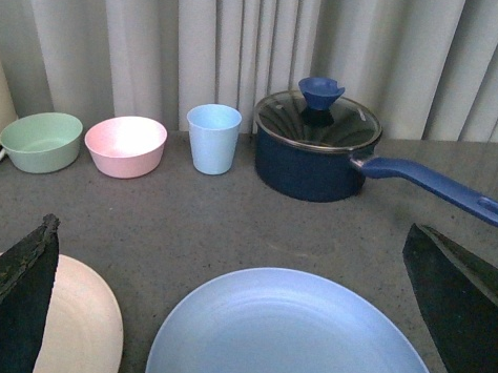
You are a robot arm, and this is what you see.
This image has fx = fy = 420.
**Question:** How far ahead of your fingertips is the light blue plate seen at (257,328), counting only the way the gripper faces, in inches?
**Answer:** 6.7 inches

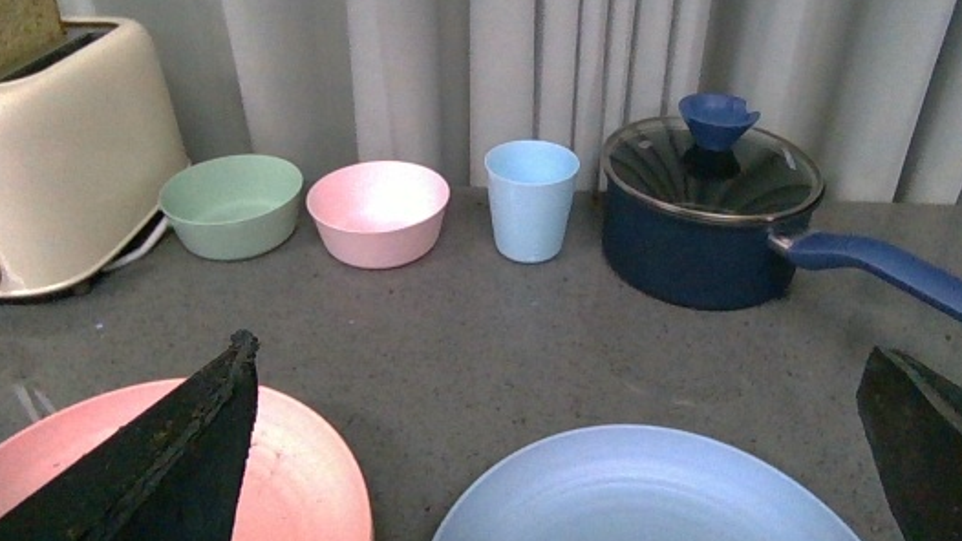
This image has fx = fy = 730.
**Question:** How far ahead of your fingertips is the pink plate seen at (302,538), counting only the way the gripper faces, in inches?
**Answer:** 6.1 inches

